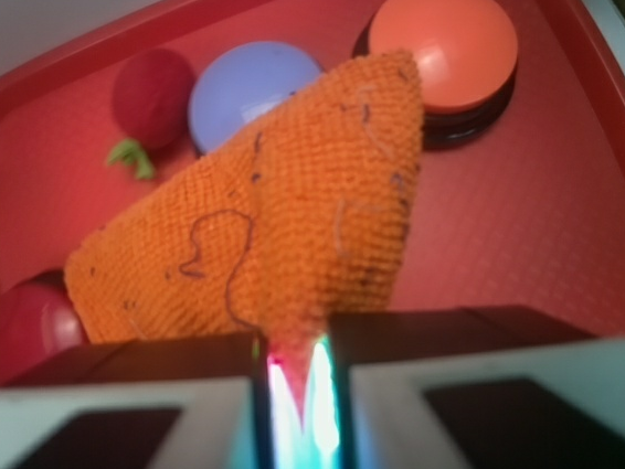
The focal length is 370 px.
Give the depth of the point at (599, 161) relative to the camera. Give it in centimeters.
18.9 centimeters
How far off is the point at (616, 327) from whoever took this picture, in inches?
7.1 inches
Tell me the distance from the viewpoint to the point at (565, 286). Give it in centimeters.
18.4 centimeters
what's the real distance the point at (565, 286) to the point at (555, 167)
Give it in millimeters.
63 millimeters
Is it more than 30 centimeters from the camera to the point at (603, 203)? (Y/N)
N
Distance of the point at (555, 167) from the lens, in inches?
7.5 inches
